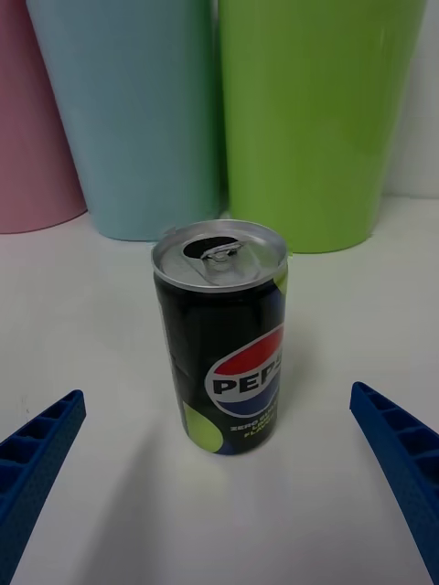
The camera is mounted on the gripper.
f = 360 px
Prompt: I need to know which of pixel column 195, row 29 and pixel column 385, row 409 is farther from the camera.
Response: Pixel column 195, row 29

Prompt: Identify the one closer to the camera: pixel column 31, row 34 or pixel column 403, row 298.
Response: Pixel column 403, row 298

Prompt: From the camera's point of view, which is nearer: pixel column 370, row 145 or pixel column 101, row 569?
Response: Pixel column 101, row 569

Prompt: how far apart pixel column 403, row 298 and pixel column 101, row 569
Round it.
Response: 25 cm

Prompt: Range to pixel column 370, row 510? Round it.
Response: 15 cm

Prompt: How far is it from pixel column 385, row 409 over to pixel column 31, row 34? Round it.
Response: 41 cm

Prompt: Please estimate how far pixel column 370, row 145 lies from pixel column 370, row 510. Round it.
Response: 26 cm

